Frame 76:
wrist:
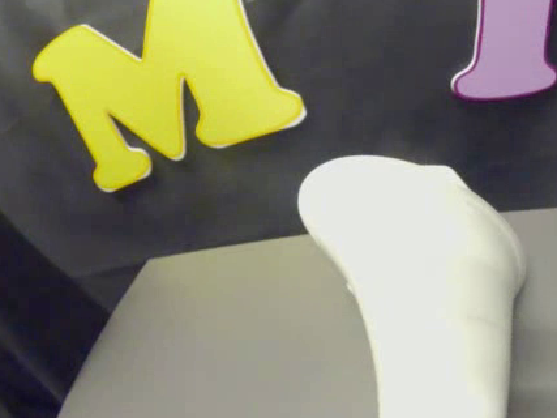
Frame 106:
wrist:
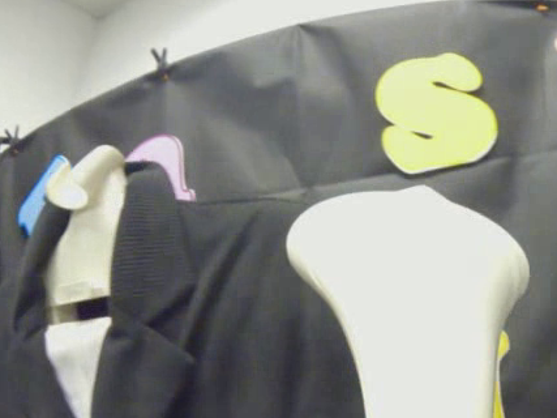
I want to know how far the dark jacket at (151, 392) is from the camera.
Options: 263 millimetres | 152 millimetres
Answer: 263 millimetres
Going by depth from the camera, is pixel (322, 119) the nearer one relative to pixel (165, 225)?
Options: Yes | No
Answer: No
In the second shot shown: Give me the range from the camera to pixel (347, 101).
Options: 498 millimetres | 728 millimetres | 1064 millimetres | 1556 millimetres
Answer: 728 millimetres
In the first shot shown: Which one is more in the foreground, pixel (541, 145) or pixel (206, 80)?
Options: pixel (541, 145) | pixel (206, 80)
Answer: pixel (541, 145)
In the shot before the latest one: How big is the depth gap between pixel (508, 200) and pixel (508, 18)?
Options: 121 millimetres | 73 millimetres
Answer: 121 millimetres
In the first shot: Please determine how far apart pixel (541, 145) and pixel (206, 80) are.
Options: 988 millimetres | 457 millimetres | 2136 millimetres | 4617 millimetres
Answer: 457 millimetres
